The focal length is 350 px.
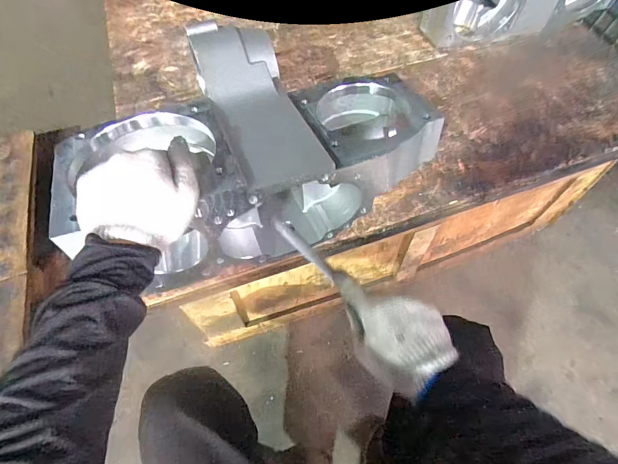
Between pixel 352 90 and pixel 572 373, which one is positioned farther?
pixel 572 373

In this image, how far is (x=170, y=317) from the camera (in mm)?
921

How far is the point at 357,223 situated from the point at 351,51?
1.488 ft

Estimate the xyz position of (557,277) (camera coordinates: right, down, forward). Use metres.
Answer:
(0.687, 0.126, 0.972)

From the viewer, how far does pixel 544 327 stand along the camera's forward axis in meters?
0.91

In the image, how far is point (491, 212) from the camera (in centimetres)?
85.1

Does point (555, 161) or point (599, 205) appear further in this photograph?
point (599, 205)

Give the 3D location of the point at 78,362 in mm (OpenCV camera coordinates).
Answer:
(-159, 90, 243)

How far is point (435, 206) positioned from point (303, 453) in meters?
0.60

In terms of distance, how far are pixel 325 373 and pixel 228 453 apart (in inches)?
17.58

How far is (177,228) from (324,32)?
691 mm

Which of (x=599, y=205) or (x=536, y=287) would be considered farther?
(x=599, y=205)

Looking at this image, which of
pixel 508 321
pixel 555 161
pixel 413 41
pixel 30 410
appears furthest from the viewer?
pixel 508 321

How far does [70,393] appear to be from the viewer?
23.4 centimetres

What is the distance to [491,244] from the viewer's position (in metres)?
1.01

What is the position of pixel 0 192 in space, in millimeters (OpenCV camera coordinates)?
(-920, -118, 1046)

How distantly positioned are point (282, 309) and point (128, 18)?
79.8 cm

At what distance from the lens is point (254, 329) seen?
892 millimetres

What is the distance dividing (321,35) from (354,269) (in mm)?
546

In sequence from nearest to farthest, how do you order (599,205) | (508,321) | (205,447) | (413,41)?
(205,447) < (413,41) < (508,321) < (599,205)

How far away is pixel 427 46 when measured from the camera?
792mm

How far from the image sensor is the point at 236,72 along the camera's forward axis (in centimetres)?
46.9

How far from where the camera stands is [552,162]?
60.3 centimetres
